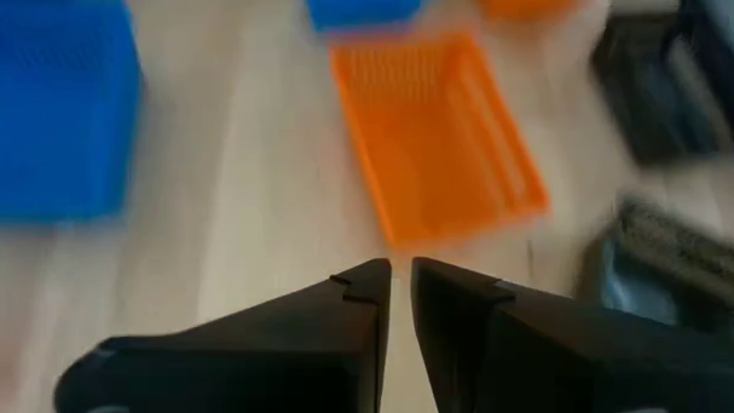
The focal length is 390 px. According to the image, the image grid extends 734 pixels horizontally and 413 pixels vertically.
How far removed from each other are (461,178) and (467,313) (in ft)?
0.88

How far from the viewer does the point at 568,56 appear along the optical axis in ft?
1.33

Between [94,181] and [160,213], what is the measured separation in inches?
2.05

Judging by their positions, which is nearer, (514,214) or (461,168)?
(514,214)

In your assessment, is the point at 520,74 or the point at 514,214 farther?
the point at 520,74

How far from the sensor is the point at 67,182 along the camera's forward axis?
0.24 m

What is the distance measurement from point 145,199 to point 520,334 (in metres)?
0.29

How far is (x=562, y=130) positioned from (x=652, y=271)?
5.74 inches

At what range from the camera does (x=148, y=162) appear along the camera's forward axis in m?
0.29

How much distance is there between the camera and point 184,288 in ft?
0.86

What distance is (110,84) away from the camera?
255 mm

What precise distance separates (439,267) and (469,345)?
2.9cm

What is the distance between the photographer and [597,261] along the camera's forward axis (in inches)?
10.90

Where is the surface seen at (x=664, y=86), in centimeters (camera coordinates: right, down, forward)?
(30.0, -12.1, 39.4)

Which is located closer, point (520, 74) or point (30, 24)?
point (30, 24)

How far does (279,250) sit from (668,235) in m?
0.28

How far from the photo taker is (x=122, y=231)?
0.27m

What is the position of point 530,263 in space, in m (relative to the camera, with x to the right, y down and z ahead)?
(0.129, 0.045, 0.310)

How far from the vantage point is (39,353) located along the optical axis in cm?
23.3

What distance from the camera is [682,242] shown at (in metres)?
0.28

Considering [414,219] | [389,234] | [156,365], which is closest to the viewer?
[156,365]

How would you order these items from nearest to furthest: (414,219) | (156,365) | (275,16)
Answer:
1. (156,365)
2. (414,219)
3. (275,16)

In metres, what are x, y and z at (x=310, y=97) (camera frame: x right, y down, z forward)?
(-0.049, -0.093, 0.336)
